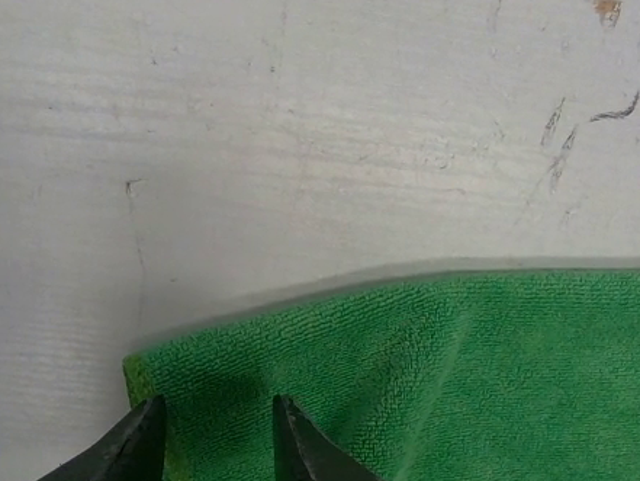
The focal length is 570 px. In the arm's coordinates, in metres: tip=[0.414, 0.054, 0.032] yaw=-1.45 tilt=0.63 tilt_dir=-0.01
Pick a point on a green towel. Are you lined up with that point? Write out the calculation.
Green towel: pixel (505, 393)
Where the gripper would land, going straight down: (217, 385)
Gap right in the image ~ 0.090 m
Gap up in the image ~ -0.007 m
Image right, in the arm's axes = (cos(yaw), sin(yaw)) = (cos(-1.45), sin(-1.45)) = (0.121, -0.993)
Image up, in the arm's axes = (-sin(yaw), cos(yaw)) = (0.993, 0.121)
Move = gap right * image right + gap up * image up = 0.090 * (0.121, -0.993) + (-0.007) * (0.993, 0.121) = (0.004, -0.090) m
New position = tip + move = (0.414, 0.054) + (0.004, -0.090) = (0.418, -0.036) m
Distance to move = sqrt(0.004**2 + (-0.090)**2) = 0.090 m
Lined up (within 0.02 m)? 0.090 >= 0.02, so no
